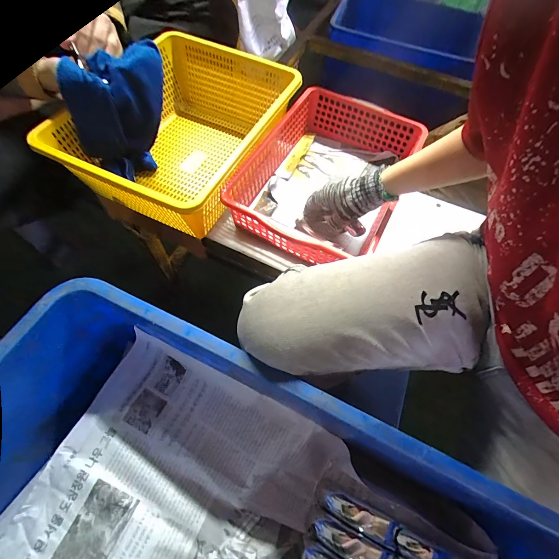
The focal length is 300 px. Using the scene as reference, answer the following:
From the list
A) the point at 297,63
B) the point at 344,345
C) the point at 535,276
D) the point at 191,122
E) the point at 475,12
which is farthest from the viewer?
the point at 475,12

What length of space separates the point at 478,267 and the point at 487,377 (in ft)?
0.45

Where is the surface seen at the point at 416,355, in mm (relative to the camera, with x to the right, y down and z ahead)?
(155, 86, 337)

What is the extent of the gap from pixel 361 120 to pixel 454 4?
180.5cm

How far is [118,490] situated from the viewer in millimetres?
376

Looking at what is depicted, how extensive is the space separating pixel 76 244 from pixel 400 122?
1.04 metres

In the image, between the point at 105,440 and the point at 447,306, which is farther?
the point at 105,440

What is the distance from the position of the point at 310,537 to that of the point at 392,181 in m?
0.49

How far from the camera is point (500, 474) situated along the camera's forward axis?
0.39 metres

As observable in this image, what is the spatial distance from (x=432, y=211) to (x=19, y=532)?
0.81 m

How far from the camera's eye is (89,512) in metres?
0.37

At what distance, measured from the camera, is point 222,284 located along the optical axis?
3.764 feet

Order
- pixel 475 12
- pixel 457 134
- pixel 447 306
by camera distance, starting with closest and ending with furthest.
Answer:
pixel 447 306, pixel 457 134, pixel 475 12

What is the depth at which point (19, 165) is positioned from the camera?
0.46m

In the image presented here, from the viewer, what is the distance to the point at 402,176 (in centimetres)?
41.0

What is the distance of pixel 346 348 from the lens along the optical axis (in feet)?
1.02

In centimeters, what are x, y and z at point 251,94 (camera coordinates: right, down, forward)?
(-5.8, -38.9, 62.3)

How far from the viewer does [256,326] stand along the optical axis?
300 millimetres

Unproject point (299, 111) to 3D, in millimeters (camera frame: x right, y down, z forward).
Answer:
(40, -339, 599)

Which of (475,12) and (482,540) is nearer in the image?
(482,540)

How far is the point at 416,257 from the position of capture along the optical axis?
0.36 metres

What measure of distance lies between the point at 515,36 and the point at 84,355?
557 millimetres

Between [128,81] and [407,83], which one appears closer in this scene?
[128,81]
